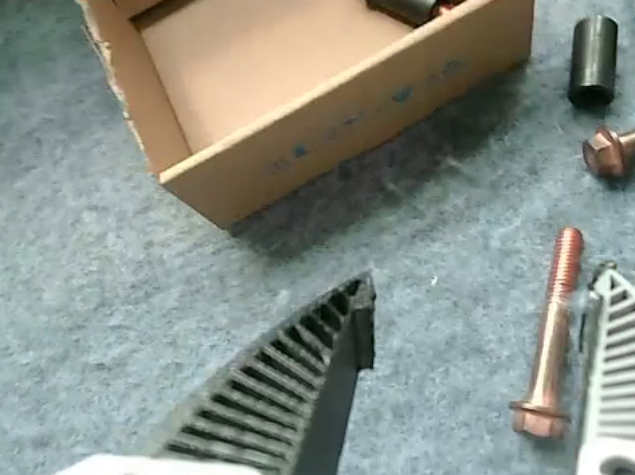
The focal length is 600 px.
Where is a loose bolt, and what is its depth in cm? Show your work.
Pixel: (552, 329)
Edges: (536, 436), (556, 238)
Apparent size = sqrt((556 - 536)^2 + (436 - 238)^2) = 199 px
Actual size: about 7.0 cm
Depth = focal length * actual size / apparent size = 600 * 7.0 / 199 = 21.1 cm
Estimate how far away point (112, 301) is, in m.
0.255
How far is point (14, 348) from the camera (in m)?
0.255
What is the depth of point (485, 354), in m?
0.220
